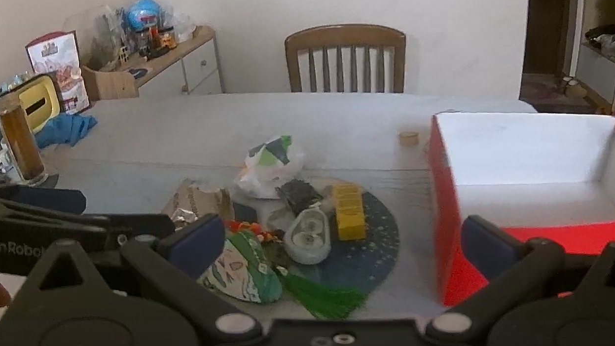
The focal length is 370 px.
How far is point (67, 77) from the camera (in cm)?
77.5
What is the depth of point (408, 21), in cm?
139.7
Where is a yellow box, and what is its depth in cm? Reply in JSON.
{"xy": [351, 228], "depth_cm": 40.0}
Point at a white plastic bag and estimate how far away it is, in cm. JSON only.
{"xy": [274, 161], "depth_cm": 49.8}
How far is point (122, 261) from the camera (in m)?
0.07
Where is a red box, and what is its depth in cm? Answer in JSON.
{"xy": [570, 179], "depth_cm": 47.0}
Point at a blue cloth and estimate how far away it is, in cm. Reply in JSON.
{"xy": [66, 128], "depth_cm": 67.7}
